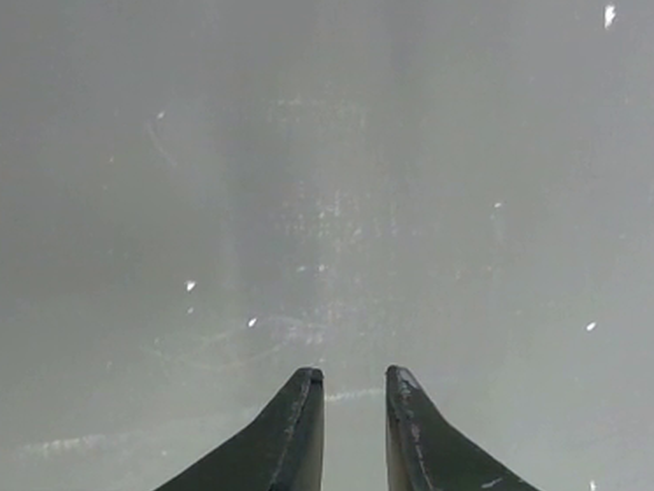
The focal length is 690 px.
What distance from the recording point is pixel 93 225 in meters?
0.175

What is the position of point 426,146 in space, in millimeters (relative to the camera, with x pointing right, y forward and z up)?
(30, 206, 29)

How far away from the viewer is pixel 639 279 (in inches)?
9.96

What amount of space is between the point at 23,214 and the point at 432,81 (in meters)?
0.117

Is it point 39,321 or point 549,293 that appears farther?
point 549,293

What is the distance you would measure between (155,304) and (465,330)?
0.336 feet

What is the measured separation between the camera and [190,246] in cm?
18.6

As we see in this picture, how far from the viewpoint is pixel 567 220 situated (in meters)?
0.233

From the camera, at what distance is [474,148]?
0.213 metres

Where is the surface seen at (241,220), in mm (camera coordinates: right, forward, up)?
(-23, 190, 7)

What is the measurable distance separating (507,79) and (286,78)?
0.071 metres

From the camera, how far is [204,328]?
0.192 m

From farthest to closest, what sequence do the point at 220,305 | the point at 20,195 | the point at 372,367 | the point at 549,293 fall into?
1. the point at 549,293
2. the point at 372,367
3. the point at 220,305
4. the point at 20,195

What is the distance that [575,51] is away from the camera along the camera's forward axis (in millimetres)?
219

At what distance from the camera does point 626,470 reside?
27.6 cm

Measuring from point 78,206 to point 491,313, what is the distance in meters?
0.135

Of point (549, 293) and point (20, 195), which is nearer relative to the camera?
point (20, 195)

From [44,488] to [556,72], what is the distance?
196 millimetres

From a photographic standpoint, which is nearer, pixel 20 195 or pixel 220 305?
pixel 20 195

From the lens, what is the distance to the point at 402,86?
0.199 metres

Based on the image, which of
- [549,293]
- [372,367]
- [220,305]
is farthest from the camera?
[549,293]

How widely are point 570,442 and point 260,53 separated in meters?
0.186

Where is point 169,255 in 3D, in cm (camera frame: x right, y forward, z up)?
(-4.2, 18.4, -0.3)
